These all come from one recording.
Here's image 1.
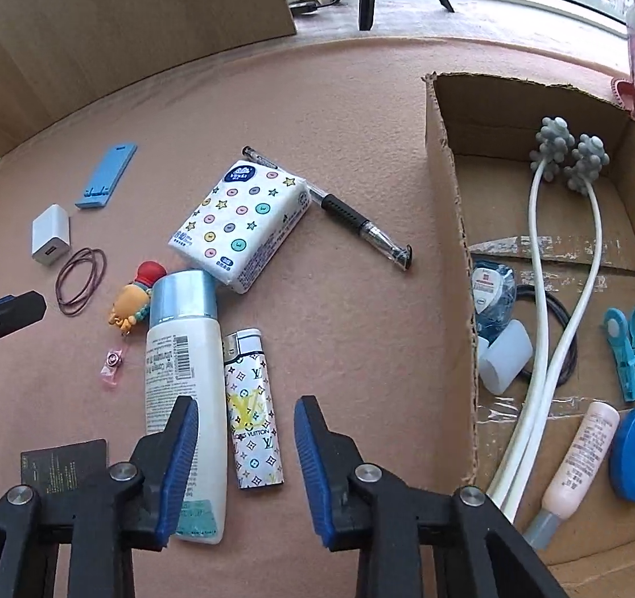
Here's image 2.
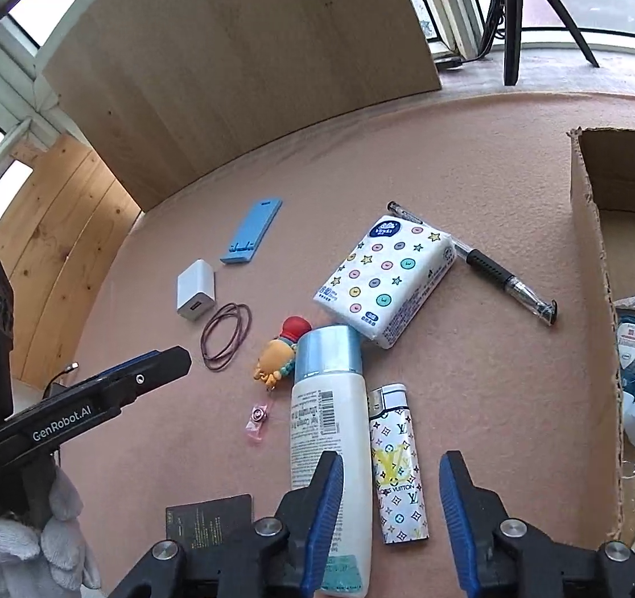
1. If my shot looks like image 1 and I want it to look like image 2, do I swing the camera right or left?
Left.
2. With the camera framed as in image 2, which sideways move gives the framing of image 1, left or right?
Right.
